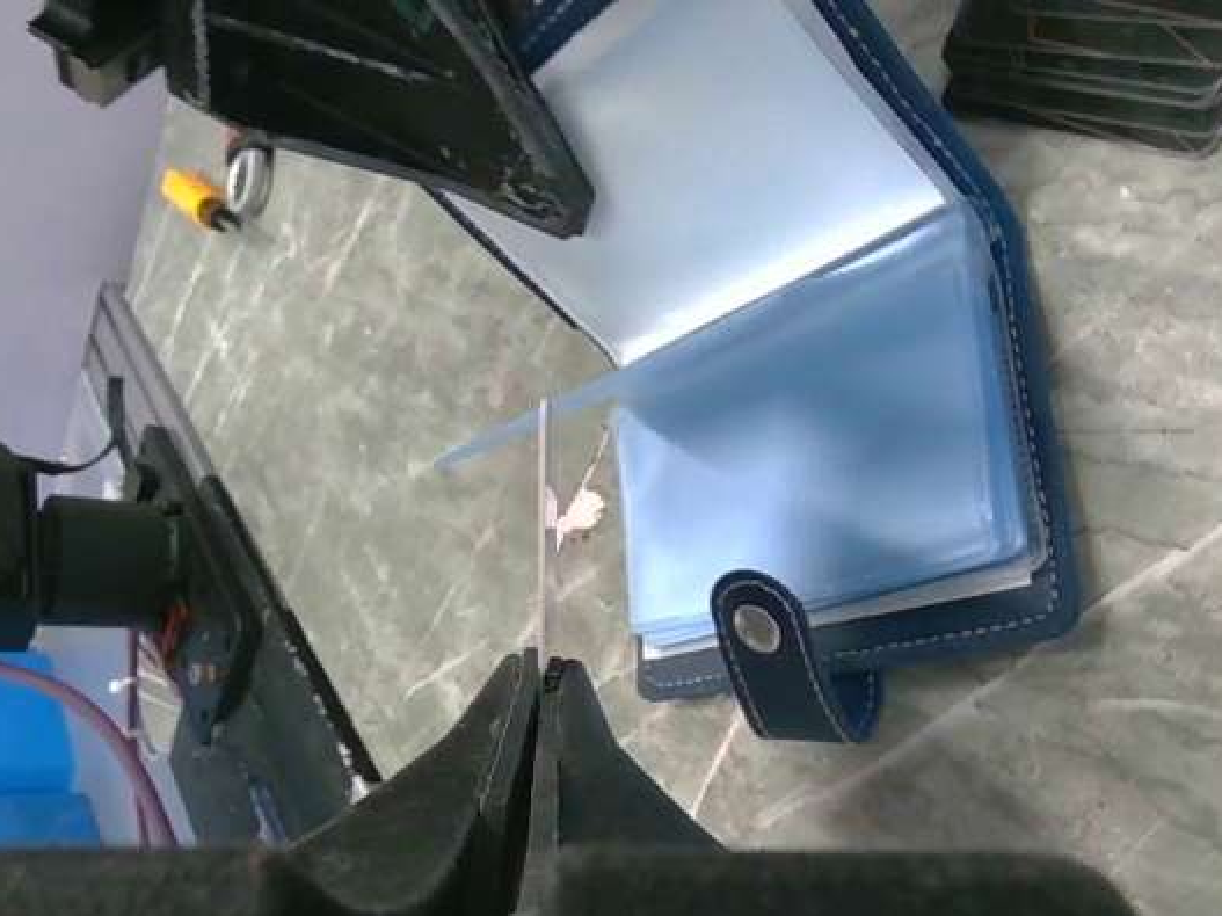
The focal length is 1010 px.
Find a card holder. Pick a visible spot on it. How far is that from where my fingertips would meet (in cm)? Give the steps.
Where the fingertips would meet: pixel (542, 678), depth ~ 14.9 cm
Card holder: pixel (724, 253), depth ~ 20.5 cm
Forward = object depth - fingertip depth = 20.5 - 14.9 = 5.6 cm
Right of the fingertips ~ 3.5 cm
Down from the fingertips ~ -7.9 cm
Total distance = sqrt(forward**2 + right**2 + down**2) = sqrt(5.6**2 + 3.5**2 + (-7.9)**2) = 10.3 cm
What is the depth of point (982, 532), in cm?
16.5
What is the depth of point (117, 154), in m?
0.654
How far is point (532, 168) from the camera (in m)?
0.197
